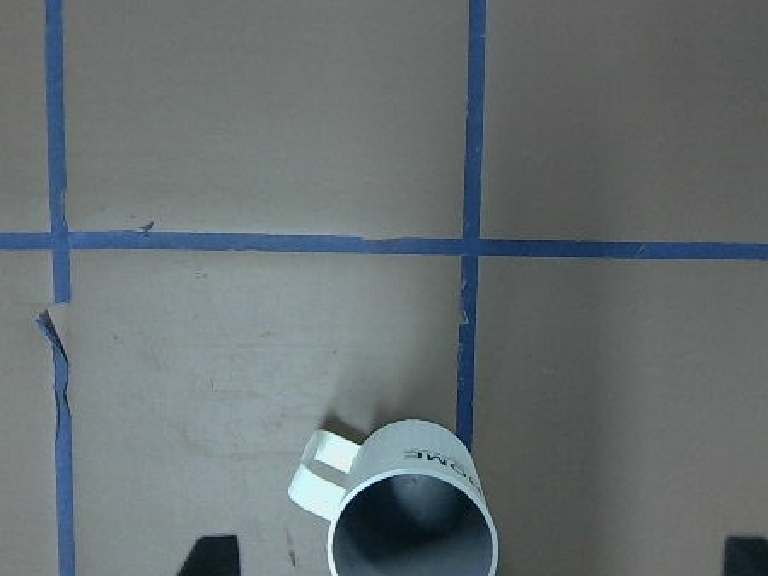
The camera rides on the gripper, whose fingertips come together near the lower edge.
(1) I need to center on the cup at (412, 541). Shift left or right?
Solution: Left!
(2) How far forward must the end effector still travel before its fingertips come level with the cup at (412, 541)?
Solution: Looks like 297mm.
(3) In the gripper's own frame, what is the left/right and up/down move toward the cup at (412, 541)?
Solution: It's 14mm to the left and 135mm down.
